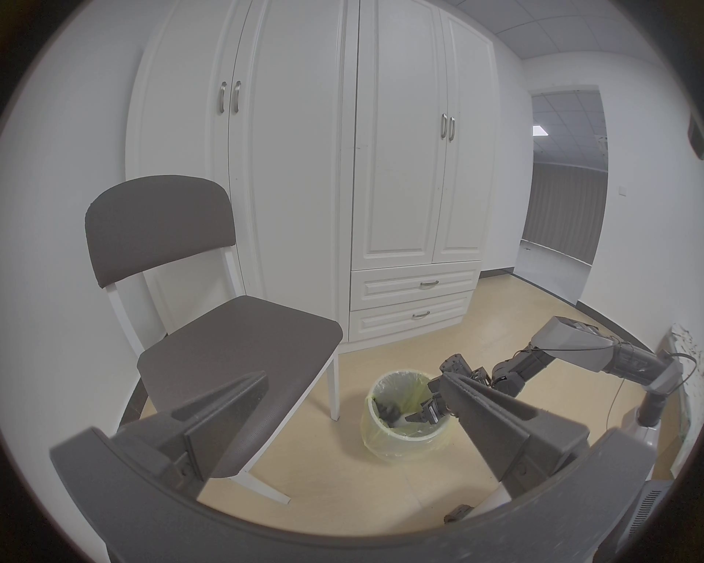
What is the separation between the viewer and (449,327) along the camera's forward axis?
1119 mm

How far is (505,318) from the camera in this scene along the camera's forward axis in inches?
47.15

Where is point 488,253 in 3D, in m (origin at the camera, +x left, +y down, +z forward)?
(-1.483, -0.312, 1.773)

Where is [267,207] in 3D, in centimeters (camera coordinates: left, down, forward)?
(26.5, -23.9, 54.9)

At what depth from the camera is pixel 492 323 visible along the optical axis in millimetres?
1147

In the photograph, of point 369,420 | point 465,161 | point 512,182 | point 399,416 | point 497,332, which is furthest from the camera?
point 512,182

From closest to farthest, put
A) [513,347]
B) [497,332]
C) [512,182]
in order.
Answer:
1. [513,347]
2. [497,332]
3. [512,182]

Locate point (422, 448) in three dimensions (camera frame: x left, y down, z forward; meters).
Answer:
(-0.171, 0.399, 0.349)

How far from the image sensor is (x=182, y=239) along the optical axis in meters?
0.355

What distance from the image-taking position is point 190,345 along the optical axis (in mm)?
327

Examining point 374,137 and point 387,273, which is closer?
point 374,137

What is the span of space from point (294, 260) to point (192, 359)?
44.0 cm

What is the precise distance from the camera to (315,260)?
675 mm

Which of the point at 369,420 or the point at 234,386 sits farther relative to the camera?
the point at 369,420

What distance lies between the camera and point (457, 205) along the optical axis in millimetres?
765

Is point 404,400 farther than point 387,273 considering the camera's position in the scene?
No

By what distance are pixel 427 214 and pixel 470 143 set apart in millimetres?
423

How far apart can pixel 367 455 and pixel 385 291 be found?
63.1cm

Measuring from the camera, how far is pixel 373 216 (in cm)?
67.4

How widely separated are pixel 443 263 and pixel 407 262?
0.215 metres

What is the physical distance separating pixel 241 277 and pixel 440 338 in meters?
1.057

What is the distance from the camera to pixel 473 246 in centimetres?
89.9

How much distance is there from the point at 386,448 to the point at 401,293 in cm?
62.2
